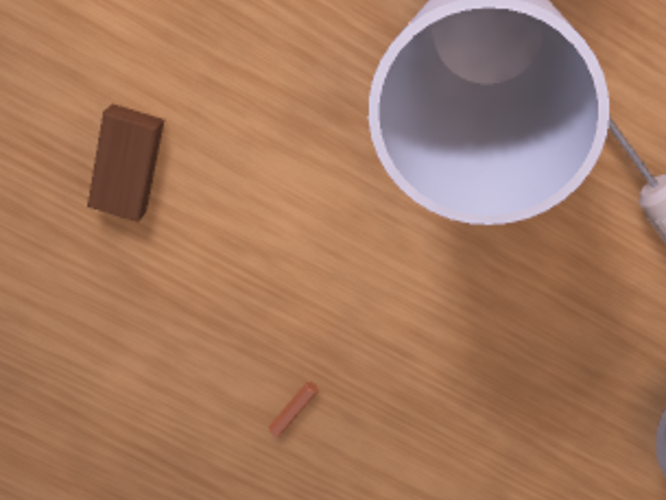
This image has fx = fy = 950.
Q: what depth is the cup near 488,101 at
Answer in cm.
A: The depth is 34.2 centimeters.
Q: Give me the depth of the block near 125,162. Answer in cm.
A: 38.5 centimeters or so.
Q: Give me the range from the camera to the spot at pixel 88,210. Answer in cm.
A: It's 41.2 centimeters away.
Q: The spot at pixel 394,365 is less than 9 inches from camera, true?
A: No
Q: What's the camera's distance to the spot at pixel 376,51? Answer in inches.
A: About 14.2 inches from the camera.
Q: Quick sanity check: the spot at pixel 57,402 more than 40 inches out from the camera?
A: No
